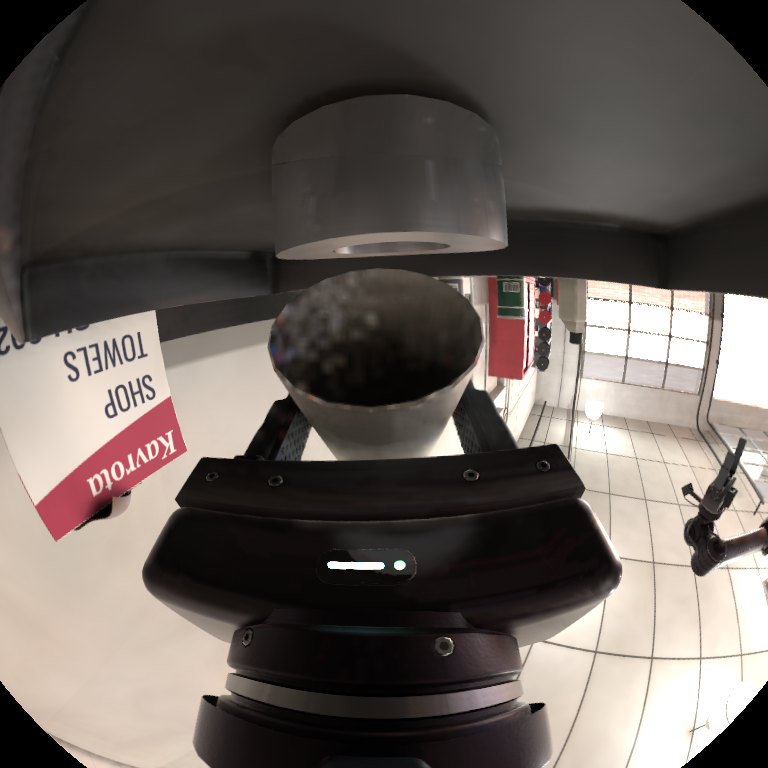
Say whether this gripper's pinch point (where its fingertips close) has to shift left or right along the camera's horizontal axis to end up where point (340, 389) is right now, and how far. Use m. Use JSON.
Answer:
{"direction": "left", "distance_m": 0.024}

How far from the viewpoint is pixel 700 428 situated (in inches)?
150.73

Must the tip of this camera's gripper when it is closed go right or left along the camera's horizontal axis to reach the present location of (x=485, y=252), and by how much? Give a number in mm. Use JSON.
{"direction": "right", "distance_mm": 64}

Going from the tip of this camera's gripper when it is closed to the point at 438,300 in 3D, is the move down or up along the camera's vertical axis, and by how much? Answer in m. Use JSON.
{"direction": "up", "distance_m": 0.039}

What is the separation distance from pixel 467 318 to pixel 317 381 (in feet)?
0.26

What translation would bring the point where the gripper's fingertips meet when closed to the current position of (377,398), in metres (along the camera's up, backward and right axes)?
(-0.009, -0.028, -0.003)

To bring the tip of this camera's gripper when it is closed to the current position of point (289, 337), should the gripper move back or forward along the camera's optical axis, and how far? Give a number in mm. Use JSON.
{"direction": "back", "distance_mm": 44}

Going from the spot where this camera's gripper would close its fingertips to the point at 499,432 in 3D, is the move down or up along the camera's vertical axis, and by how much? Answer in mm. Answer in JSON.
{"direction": "down", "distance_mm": 18}

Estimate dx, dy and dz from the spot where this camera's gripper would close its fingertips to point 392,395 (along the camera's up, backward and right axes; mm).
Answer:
(-7, -26, 7)

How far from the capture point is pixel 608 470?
11.665ft

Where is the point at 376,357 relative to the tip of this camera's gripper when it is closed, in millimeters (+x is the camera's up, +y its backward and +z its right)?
(16, -6, -3)

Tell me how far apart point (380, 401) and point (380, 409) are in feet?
0.37

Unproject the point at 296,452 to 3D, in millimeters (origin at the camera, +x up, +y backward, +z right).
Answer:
(-30, -120, -38)

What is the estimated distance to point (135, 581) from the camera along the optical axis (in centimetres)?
42.8

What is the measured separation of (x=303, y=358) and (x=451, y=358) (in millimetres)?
70

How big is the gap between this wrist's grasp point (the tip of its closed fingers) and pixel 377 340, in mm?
25

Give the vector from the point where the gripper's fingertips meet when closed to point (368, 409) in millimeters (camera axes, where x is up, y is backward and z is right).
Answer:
(-7, 82, -3)

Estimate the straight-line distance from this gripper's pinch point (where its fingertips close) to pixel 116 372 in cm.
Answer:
26.2

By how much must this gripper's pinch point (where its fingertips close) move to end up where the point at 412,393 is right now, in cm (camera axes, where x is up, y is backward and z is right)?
(-0.6, -1.6, 1.9)

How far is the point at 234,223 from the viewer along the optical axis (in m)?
0.12
